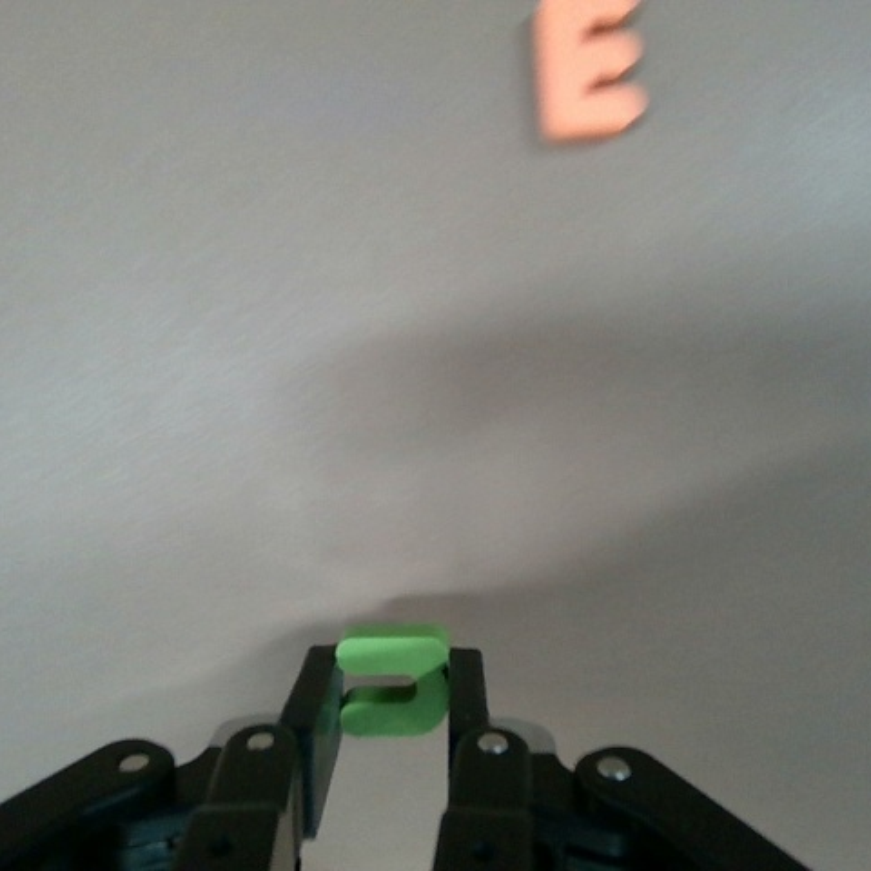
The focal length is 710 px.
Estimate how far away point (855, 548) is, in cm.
17.5
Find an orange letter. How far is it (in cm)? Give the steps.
Pixel: (583, 55)
Opposite edges: (538, 71), (632, 65)
Apparent span = √((632 − 538)² + (71 − 65)²) = 94 px
True span ≈ 2.1 cm
Depth = focal length × true span ÷ apparent span = 710 × 2.1 ÷ 94 = 15.9 cm
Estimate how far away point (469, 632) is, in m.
0.180
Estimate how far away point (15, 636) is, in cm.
18.3
